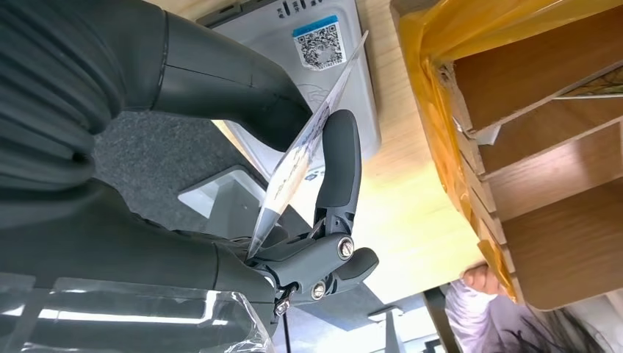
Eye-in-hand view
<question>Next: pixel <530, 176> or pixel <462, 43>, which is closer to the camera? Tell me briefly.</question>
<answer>Pixel <462, 43> is closest.</answer>
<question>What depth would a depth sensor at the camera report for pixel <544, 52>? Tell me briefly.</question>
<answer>About 148 millimetres.</answer>
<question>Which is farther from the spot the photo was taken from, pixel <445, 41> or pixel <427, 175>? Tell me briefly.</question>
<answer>Pixel <427, 175> is further.</answer>
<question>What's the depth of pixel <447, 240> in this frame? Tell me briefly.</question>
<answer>Looks like 427 millimetres.</answer>
